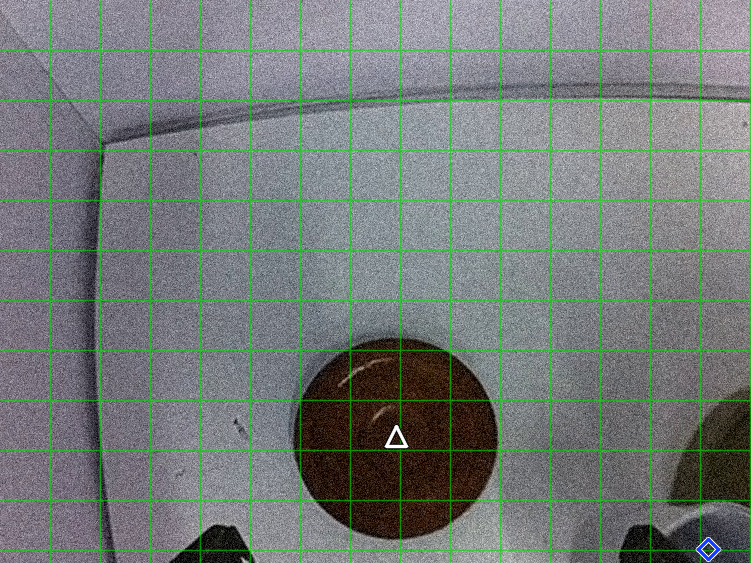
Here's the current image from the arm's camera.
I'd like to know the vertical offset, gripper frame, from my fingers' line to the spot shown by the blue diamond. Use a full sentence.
The TCP, moving up or down in the tool frame to center on the spot shown by the blue diamond, needs to go 13.0cm down.
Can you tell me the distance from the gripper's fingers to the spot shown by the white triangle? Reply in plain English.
Distance from the fingertips to the spot shown by the white triangle: 19.6cm.
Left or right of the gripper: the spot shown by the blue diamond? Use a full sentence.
With respect to the fingers, the spot shown by the blue diamond is located on the right.
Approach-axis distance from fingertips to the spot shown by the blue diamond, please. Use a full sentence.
The approach depth from the fingertips to the spot shown by the blue diamond is about 8.4cm.
